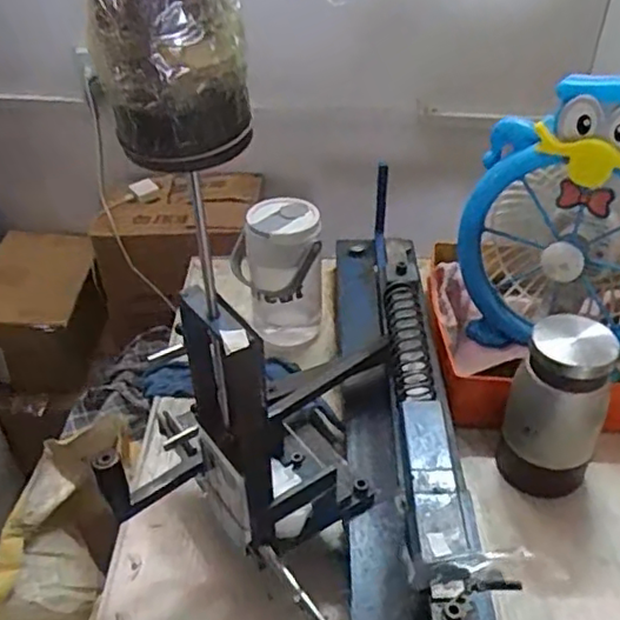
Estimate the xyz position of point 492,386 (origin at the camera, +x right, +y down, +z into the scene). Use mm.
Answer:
(175, 73, 637)

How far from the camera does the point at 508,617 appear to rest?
1.652 ft

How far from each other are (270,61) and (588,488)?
78.7cm

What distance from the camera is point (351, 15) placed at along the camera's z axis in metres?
1.00

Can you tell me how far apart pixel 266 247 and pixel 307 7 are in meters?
0.45

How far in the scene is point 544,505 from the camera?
605 mm

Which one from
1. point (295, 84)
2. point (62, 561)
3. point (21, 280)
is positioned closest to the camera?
point (62, 561)

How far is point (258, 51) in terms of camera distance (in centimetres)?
103.3

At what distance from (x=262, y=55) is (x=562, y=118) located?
1.869ft

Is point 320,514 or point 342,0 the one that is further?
point 342,0

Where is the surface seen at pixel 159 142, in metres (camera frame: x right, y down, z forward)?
(-0.064, -0.071, 0.288)

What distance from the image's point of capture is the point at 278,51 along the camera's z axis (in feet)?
3.41

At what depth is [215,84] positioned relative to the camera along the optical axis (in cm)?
27.2

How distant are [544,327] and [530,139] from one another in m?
0.22

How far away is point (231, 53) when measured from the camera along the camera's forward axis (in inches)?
10.74

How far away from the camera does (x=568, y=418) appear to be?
54.6cm

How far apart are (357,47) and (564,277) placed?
586 millimetres

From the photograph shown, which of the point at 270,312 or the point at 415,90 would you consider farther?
the point at 415,90

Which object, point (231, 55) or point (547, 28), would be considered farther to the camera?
point (547, 28)

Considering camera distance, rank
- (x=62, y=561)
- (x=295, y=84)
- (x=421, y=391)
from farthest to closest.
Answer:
(x=295, y=84) → (x=62, y=561) → (x=421, y=391)

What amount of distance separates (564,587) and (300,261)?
38.1cm

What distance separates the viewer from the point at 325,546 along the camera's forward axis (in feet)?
1.83

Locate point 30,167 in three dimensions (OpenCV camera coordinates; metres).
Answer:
(-0.622, -0.316, 1.506)
